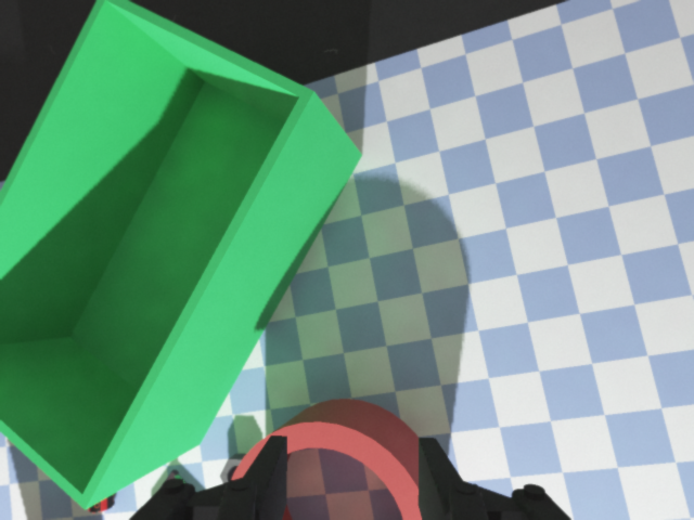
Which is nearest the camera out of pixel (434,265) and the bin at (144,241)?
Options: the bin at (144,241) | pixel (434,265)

pixel (434,265)

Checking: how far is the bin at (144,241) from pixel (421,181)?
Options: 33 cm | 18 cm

18 cm

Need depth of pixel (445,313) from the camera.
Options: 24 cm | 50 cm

24 cm

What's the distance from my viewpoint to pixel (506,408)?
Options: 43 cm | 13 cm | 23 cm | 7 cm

23 cm

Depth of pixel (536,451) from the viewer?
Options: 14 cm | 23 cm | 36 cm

23 cm

